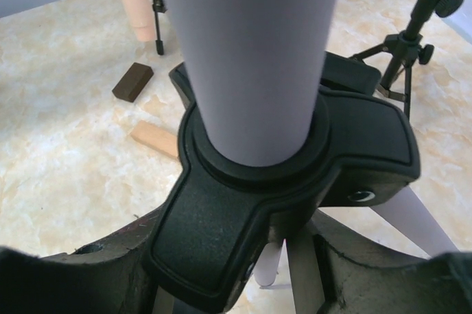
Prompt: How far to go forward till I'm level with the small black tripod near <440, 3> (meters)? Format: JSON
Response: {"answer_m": 0.191}

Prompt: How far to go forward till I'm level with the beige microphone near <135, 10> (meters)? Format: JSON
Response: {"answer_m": 0.287}

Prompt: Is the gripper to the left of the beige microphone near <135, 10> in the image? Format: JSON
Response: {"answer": false}

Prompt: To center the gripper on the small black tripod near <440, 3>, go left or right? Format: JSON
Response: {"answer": "right"}

